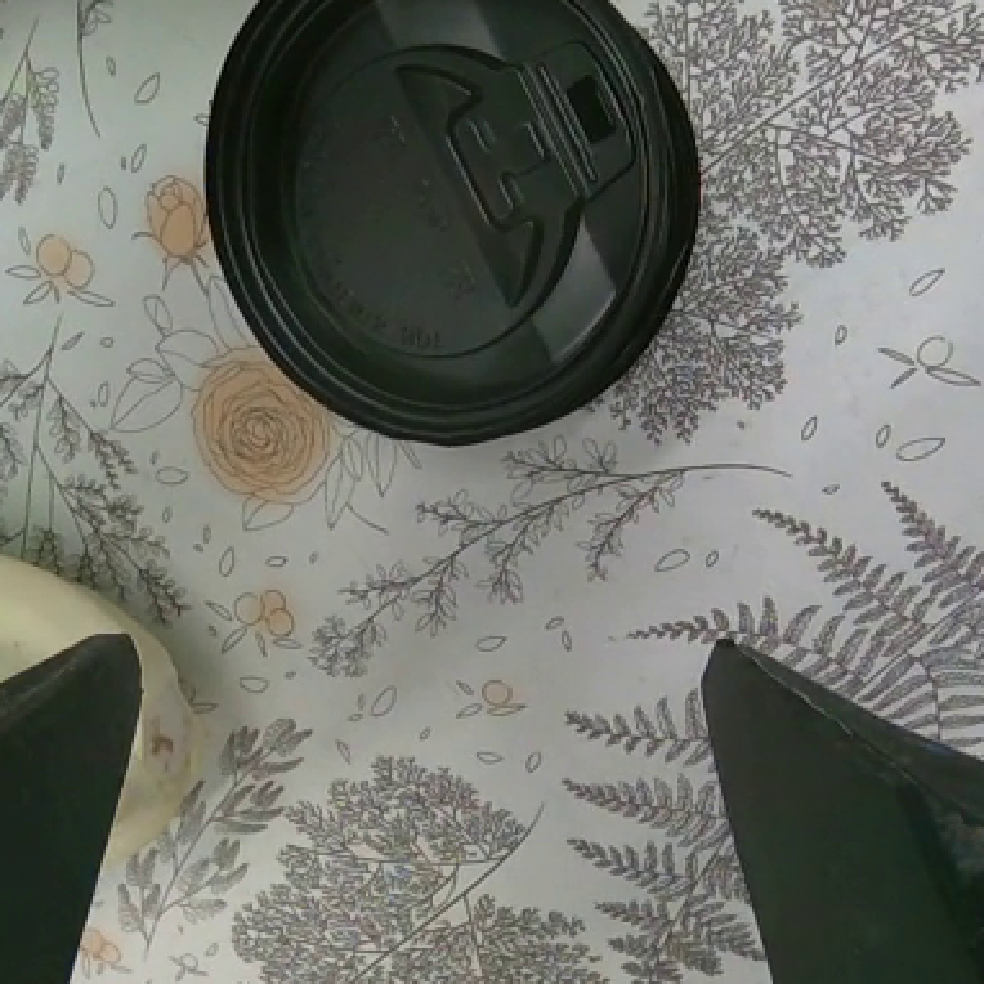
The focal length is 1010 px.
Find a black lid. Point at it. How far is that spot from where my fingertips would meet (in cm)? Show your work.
Where the fingertips would meet: at (421, 665), depth ≈ 14.9 cm
Black lid: at (454, 153), depth ≈ 19.3 cm
Forward = object depth - fingertip depth = 19.3 - 14.9 = 4.4 cm
Right of the fingertips ≈ 0.6 cm
Down from the fingertips ≈ -9.2 cm
Total distance = sqrt(forward^2 + right^2 + down^2) = sqrt(4.4^2 + 0.6^2 + (-9.2)^2) = 10.2 cm
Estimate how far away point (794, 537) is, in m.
0.234
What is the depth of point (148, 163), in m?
0.252
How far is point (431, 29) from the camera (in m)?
0.190
